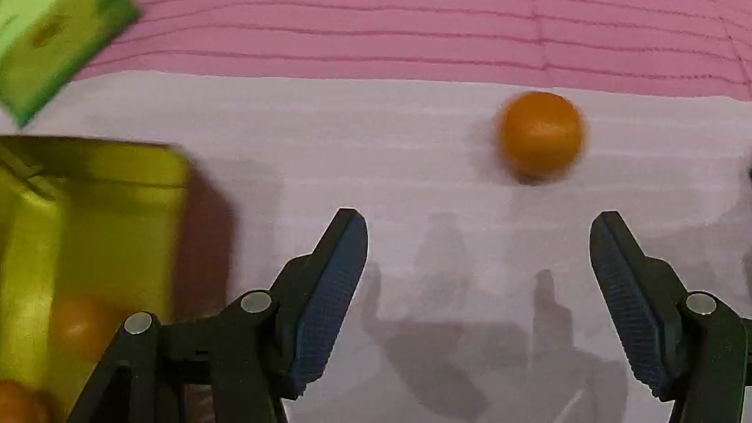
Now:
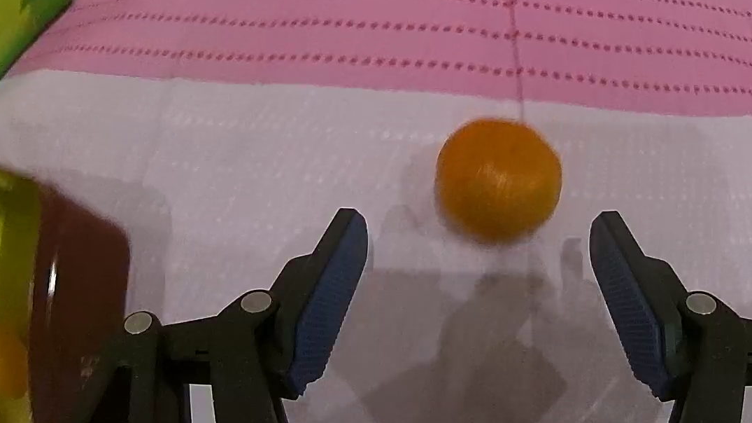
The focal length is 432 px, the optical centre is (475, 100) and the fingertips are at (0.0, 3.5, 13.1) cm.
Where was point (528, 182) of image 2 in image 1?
[567, 132]
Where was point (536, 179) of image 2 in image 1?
[572, 132]
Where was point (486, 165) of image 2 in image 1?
[538, 119]
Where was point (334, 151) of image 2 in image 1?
[411, 125]
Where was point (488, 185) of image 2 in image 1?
[540, 133]
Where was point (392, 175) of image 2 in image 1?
[459, 139]
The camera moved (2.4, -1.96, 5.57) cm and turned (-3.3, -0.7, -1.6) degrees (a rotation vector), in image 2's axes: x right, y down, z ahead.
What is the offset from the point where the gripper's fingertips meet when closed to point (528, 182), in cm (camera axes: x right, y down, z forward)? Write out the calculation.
Same point in image 1: (567, 132)
Lens distortion: small
With the camera's turn undone = (567, 132) rotated by (3.3, 0.7, 1.6) degrees = (572, 110)
Parallax in y = 110 − 182 = -72 px
Pixels from centre = 110 − 100 = 10 px
Depth = (focal length × move down − pixels from centre × move ahead) ÷ parallax = (432 × (-1.96) − 10 × 5.57) ÷ (-72) = (-846.72 − 55.7) ÷ (-72) = -902.42 ÷ (-72) = 12.5 cm
Right of the camera = (x − centre x) × depth ÷ focal length = (528 − 475) × 12.5 ÷ 432 = 1.5 cm
Down from the camera = (y − centre y) × depth ÷ focal length = (182 − 100) × 12.5 ÷ 432 = 2.4 cm
From the fingertips = (right, down, depth) − fingertips = (1.5, 2.4, 12.5) − (0.0, 3.5, 13.1) = (1.5, -1.1, -0.6) cm
If I closed now, would that point be between the fingertips? maybe
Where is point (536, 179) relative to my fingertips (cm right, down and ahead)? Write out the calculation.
Same point in image 1: (572, 132)
Lens distortion: small
With the camera's turn undone = (572, 132) rotated by (3.3, 0.7, 1.6) degrees = (577, 110)
Parallax in y = 110 − 179 = -69 px
Pixels from centre = 110 − 100 = 10 px
Depth = (focal length × move down − pixels from centre × move ahead) ÷ parallax = (432 × (-1.96) − 10 × 5.57) ÷ (-69) = (-846.72 − 55.7) ÷ (-69) = -902.42 ÷ (-69) = 13.1 cm
Right of the camera = (x − centre x) × depth ÷ focal length = (536 − 475) × 13.1 ÷ 432 = 1.8 cm
Down from the camera = (y − centre y) × depth ÷ focal length = (179 − 100) × 13.1 ÷ 432 = 2.4 cm
From the fingertips = (right, down, depth) − fingertips = (1.8, 2.4, 13.1) − (0.0, 3.5, 13.1) = (1.8, -1.1, 0.0) cm
If I closed now, would that point be between the fingertips? maybe
